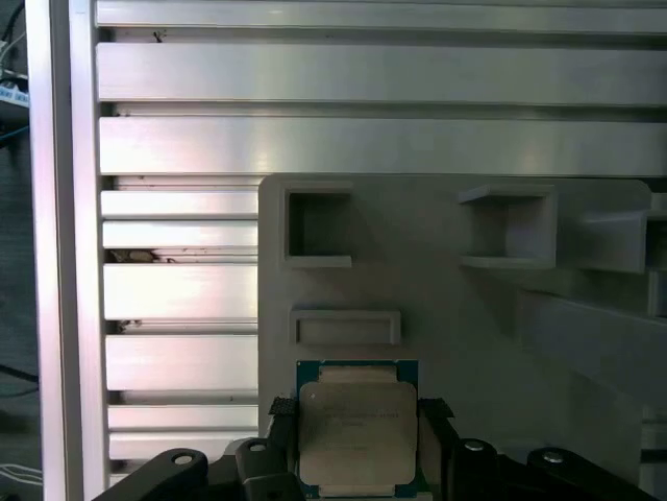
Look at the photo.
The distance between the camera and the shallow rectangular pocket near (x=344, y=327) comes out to 21.1 cm.
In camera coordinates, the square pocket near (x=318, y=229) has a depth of 22.1 cm.
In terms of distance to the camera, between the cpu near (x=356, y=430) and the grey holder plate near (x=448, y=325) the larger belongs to the grey holder plate.
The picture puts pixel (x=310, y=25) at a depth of 22.3 cm.
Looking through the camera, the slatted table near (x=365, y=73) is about 22.4 cm away.
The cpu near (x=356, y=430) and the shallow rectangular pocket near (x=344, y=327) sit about 7.3 cm from each other.
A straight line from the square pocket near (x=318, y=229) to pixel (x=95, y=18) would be 16.5 cm long.
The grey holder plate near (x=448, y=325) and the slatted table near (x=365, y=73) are 14.5 cm apart.
